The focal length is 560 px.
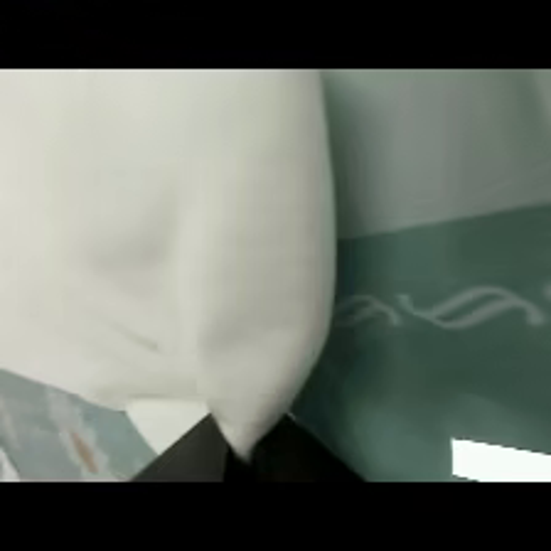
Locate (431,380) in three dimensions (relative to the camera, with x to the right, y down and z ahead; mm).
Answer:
(47, 18, 137)

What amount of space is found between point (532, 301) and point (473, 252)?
0.048ft

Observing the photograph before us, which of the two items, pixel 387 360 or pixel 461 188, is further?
pixel 387 360

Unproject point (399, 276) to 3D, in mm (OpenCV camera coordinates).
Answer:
(38, -7, 133)

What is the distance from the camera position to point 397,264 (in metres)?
0.132

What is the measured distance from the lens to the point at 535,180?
0.331ft

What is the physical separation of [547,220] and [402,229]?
32 millimetres

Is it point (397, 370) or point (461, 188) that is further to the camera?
point (397, 370)

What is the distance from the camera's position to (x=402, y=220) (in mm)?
126

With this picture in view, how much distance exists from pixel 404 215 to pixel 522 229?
0.026 metres

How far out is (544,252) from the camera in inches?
4.12

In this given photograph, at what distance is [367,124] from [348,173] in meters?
0.013

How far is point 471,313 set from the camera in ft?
0.400

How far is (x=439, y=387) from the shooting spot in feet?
0.447

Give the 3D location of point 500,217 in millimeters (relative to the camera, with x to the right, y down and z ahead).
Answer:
(50, -17, 108)

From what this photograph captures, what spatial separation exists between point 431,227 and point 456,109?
0.025 metres

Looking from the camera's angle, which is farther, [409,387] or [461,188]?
[409,387]

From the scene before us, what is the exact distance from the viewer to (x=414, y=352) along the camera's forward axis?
13.8 centimetres

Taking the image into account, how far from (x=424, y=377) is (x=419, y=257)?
1.24 inches

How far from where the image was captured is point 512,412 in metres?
0.123

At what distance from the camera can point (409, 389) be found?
0.144 metres
